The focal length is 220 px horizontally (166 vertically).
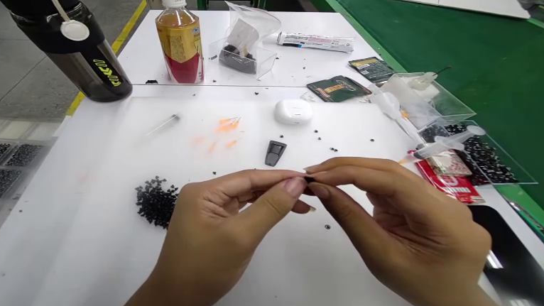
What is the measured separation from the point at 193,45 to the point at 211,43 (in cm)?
15.1

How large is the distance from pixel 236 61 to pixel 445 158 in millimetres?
384

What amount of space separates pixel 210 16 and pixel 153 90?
0.958 feet

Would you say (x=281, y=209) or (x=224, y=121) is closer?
(x=281, y=209)

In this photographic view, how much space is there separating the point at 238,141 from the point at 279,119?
7.9cm

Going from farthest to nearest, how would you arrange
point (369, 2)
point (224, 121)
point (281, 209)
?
1. point (369, 2)
2. point (224, 121)
3. point (281, 209)

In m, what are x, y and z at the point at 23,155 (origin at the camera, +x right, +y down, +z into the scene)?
(-0.650, 0.017, 0.486)

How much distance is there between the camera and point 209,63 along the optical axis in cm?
42.0

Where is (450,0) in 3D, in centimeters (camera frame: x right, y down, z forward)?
(69.3, -78.5, 85.4)

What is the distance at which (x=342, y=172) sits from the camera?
156mm

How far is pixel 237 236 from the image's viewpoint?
135mm

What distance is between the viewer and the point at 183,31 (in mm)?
265

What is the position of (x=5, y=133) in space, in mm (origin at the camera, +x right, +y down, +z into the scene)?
(-761, -62, 505)

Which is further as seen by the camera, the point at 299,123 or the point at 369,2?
the point at 369,2

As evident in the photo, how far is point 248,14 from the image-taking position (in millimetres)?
308

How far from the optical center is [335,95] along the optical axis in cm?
41.2

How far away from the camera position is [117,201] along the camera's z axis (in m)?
0.243

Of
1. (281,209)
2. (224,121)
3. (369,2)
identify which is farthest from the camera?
(369,2)

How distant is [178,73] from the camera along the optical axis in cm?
33.8

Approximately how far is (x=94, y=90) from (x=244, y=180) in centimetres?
33.9

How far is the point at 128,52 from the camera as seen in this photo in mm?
396

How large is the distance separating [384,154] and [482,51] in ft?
2.165
